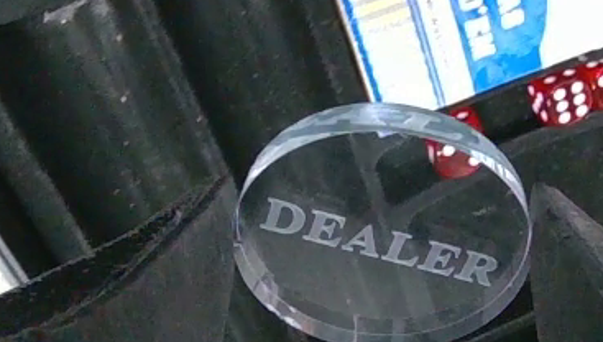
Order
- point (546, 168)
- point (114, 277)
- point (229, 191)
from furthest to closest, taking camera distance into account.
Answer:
1. point (546, 168)
2. point (229, 191)
3. point (114, 277)

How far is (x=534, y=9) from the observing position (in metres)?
0.21

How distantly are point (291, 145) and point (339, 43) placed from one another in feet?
0.27

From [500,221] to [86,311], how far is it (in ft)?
0.27

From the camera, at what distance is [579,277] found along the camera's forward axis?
0.10 meters

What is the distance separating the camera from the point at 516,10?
0.21 metres

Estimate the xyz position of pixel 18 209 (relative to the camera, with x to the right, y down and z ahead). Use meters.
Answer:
(-0.078, 0.010, 0.215)

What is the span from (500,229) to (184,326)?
0.212 feet

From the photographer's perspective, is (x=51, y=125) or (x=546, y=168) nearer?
(x=51, y=125)

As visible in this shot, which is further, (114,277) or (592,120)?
(592,120)

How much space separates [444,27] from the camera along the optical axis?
0.699 feet

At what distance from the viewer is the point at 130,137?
0.24 meters

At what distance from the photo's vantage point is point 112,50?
0.735 ft

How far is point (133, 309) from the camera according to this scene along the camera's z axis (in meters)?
0.09

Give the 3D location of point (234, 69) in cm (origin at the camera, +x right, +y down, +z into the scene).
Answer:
(-2.0, -3.2, 22.7)

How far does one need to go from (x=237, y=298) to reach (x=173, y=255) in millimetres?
163

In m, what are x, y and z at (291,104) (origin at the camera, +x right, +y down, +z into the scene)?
(-0.002, -0.022, 0.235)

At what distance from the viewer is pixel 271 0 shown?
0.721 feet

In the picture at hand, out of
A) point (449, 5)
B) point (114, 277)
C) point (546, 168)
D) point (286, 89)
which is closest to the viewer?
point (114, 277)

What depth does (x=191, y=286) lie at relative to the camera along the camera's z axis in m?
0.11

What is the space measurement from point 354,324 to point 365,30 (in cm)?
9.1

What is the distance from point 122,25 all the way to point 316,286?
106mm

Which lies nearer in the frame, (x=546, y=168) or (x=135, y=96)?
(x=135, y=96)
